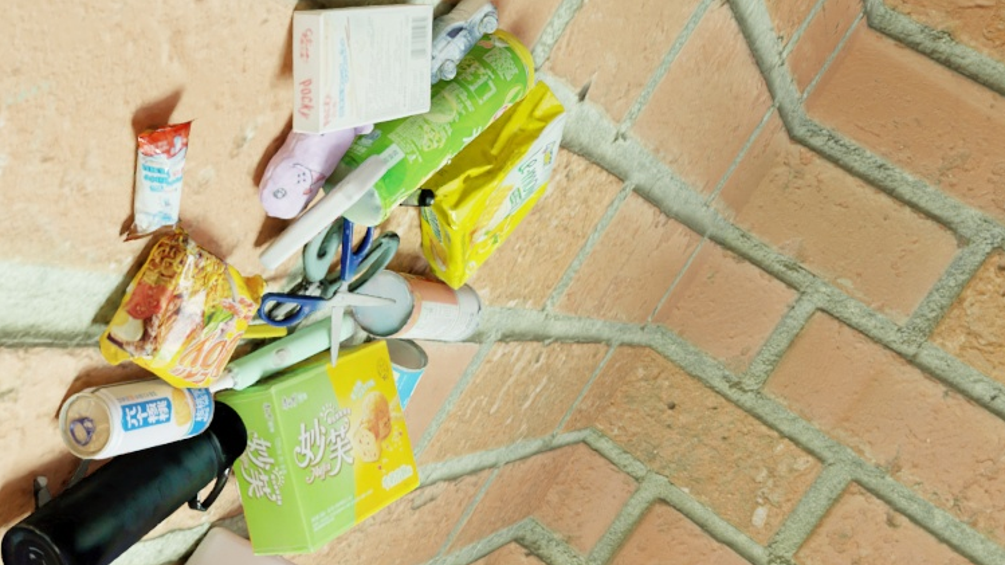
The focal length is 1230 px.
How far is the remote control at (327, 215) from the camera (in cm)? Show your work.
Opposite edges: (261, 265), (396, 151)
Physical size across the line of sight ≈ 14.0 cm
Size in pixels = √((396 − 261)² + (265 − 151)²) = 177 px
Distance = focal length × physical size ÷ size in pixels = 1230 × 14.0 ÷ 177 = 97.3 cm
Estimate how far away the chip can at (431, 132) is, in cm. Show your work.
Opposite edges: (344, 213), (528, 52)
Physical size across the line of sight ≈ 20.8 cm
Size in pixels = √((528 − 344)² + (213 − 52)²) = 244 px
Distance = focal length × physical size ÷ size in pixels = 1230 × 20.8 ÷ 244 = 104.9 cm
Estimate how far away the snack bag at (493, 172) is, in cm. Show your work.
Opposite edges: (563, 106), (423, 256)
Physical size across the line of sight ≈ 20.3 cm
Size in pixels = √((563 − 423)² + (256 − 106)²) = 205 px
Distance = focal length × physical size ÷ size in pixels = 1230 × 20.3 ÷ 205 = 121.8 cm
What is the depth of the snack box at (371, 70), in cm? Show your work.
Opposite edges: (292, 69), (430, 69)
Physical size across the line of sight ≈ 10.3 cm
Size in pixels = 430 − 292 = 138 px
Distance = focal length × physical size ÷ size in pixels = 1230 × 10.3 ÷ 138 = 91.8 cm
